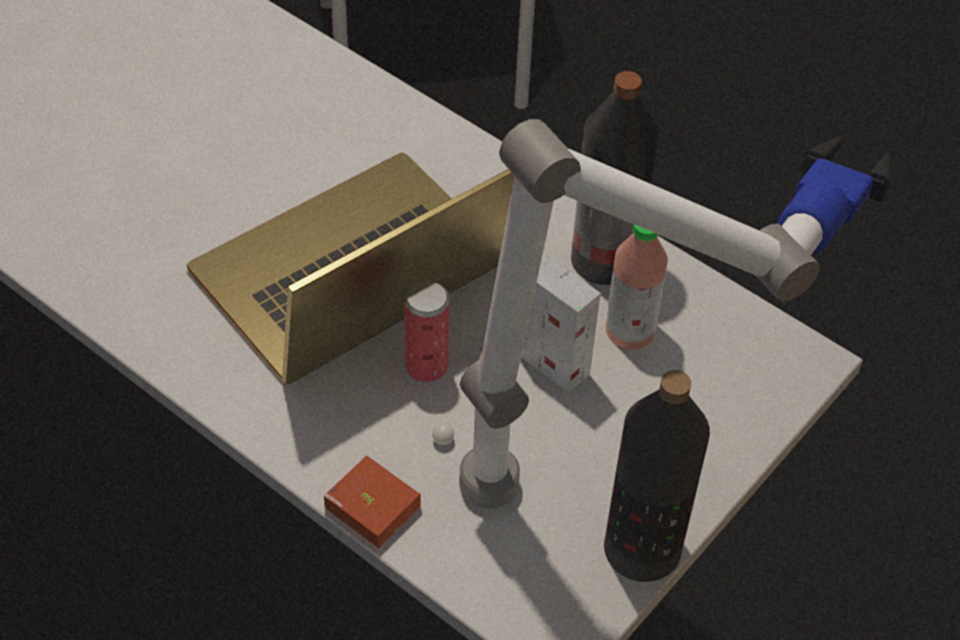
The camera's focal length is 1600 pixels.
- For this image, determine the depth of the box located at (561,325). Measure in meters. Reply in plain English.
- The box located at (561,325) is at a depth of 1.86 m.
- Is it the case that the surface at (721,269) lies farther from the camera than the laptop located at (359,278)? Return a boolean.
- True
- Now find how far the laptop located at (359,278) is from the surface at (715,396). Measure in meters. Reply in plain English.
- The laptop located at (359,278) lies at a distance from the surface at (715,396) of about 0.46 m.
- how far apart the box located at (561,325) and the bottle located at (656,481)
Measure in meters. Reply in plain English.
- The distance from the box located at (561,325) to the bottle located at (656,481) is 0.30 m.
- Could you tell me how far apart the surface at (832,174) and the surface at (672,253) really are (meters)? Reply in plain English.
- The distance from the surface at (832,174) to the surface at (672,253) is 0.40 m.
- What distance is the bottle located at (656,481) from the camera at (meters)? Reply in plain English.
- The photo places the bottle located at (656,481) at a depth of 1.62 m.
- What distance separates the surface at (832,174) from the camera (meters)? Reply in plain English.
- The z-distance from the camera to the surface at (832,174) is 1.71 m.
- What's the depth of the surface at (715,396) in this frame (meters)? Reply in plain English.
- Seen from the camera, the surface at (715,396) lies at a depth of 1.94 m.
